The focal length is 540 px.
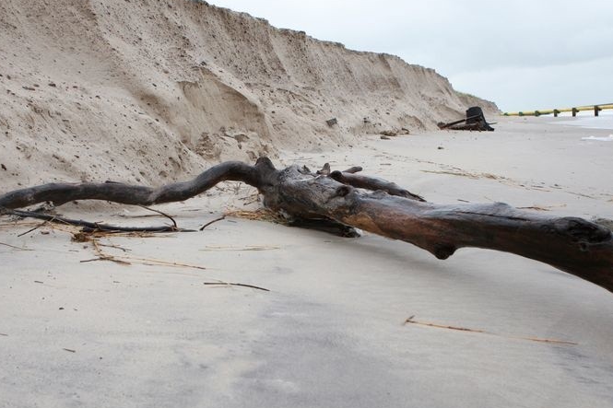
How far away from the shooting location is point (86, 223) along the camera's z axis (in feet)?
10.4

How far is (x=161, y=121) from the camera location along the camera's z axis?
618 centimetres

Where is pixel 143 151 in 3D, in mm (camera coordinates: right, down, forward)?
(-1594, -513, 5180)

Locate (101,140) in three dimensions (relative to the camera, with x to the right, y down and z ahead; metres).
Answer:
(-1.92, -0.60, 4.96)

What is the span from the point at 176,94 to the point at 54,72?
4.61ft

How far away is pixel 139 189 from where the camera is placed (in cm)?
385

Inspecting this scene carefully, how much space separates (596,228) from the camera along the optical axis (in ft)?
6.63

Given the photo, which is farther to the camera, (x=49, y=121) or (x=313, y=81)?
(x=313, y=81)

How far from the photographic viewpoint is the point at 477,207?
8.38 ft

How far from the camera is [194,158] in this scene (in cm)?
583

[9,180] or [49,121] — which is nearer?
[9,180]

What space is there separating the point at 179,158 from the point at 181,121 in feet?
3.41

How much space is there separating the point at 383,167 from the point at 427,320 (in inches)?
193

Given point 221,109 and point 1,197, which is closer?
point 1,197

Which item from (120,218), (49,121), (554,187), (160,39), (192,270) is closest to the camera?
(192,270)

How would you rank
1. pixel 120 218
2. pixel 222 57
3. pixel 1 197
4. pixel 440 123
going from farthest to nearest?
pixel 440 123 > pixel 222 57 > pixel 120 218 > pixel 1 197

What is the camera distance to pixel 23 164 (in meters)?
3.93

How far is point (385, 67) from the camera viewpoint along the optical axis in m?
18.7

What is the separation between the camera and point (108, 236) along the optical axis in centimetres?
312

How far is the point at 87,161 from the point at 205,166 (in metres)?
1.57

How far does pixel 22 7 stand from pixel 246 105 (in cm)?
296

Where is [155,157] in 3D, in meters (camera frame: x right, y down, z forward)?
(-1.50, -0.47, 5.25)

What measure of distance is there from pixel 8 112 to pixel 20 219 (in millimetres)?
1455
